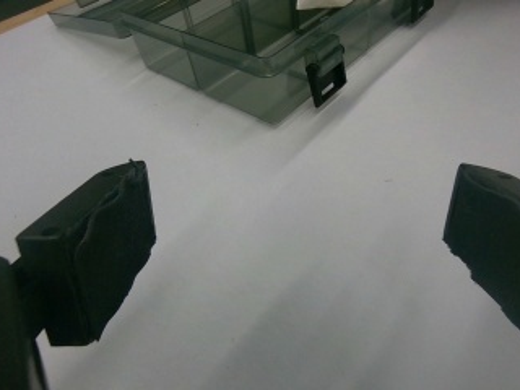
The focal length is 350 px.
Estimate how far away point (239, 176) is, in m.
0.176
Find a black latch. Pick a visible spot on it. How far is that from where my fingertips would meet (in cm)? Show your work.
Where the fingertips would meet: pixel (290, 179), depth ≈ 10.8 cm
Black latch: pixel (325, 70), depth ≈ 18.7 cm
Ahead = object depth − fingertip depth = 18.7 − 10.8 = 7.9 cm
Right of the fingertips ≈ 2.2 cm
Down from the fingertips ≈ -6.2 cm
Total distance = √(ahead² + right² + down²) = √(7.9² + 2.2² + (-6.2)²) = 10.3 cm
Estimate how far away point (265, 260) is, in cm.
14.4
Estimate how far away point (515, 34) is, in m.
0.237
